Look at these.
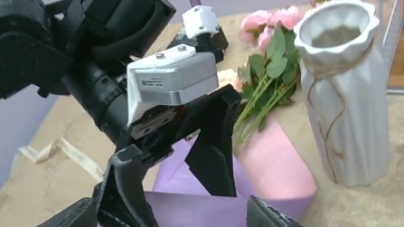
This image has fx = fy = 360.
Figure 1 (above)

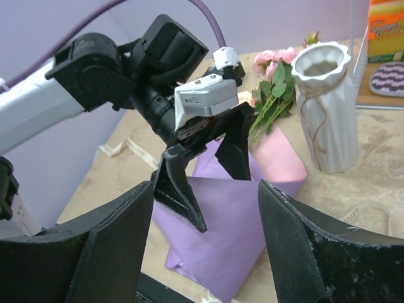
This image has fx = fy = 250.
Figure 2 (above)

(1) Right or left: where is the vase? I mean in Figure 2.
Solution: right
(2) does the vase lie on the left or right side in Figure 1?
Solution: right
